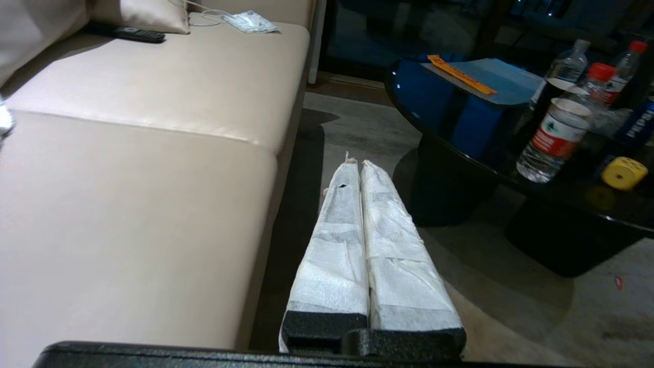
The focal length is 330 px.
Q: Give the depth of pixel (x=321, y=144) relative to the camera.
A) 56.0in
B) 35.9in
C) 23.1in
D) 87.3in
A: A) 56.0in
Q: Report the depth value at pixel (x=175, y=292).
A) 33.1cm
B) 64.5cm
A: A) 33.1cm
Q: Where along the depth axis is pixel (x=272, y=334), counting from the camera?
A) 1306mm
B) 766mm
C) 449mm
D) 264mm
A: B) 766mm
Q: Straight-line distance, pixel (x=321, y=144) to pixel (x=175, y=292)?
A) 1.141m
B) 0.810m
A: A) 1.141m
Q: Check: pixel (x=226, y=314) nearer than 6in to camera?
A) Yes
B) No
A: B) No
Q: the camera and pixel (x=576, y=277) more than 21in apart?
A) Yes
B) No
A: A) Yes
